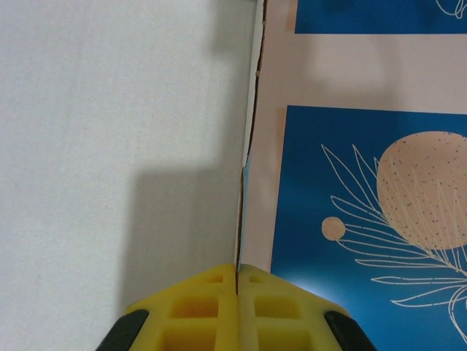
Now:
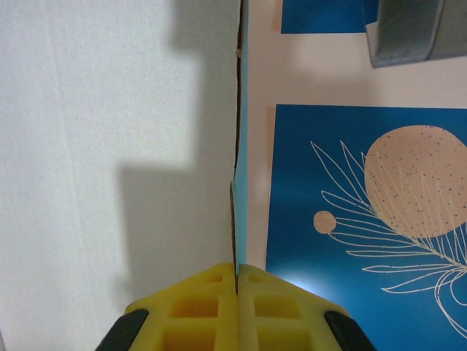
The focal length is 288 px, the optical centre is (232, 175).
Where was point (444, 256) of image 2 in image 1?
[460, 270]
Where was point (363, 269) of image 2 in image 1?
[372, 279]
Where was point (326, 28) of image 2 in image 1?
[342, 28]
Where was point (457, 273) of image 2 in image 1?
out of view
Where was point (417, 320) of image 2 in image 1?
[429, 337]
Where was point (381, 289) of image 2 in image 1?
[391, 301]
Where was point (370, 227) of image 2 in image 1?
[381, 235]
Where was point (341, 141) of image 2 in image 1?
[353, 145]
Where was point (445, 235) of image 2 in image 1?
[461, 247]
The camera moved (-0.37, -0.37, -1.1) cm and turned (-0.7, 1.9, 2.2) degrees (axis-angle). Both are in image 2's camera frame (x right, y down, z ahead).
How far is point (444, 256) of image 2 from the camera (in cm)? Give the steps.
In image 1: (460, 270)
Lens distortion: small
Corrected for the turn = (460, 270) rotated by (0.7, -1.9, -2.2) degrees = (447, 255)
Parallax in x = 447 − 444 = 3 px, too small to triangulate
Depth ≈ 42.4 cm
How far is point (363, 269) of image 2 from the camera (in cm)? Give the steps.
In image 1: (372, 279)
Lens distortion: small
Corrected for the turn = (372, 279) rotated by (0.7, -1.9, -2.2) degrees = (364, 268)
Parallax in x = 364 − 363 = 1 px, too small to triangulate
Depth ≈ 44.0 cm
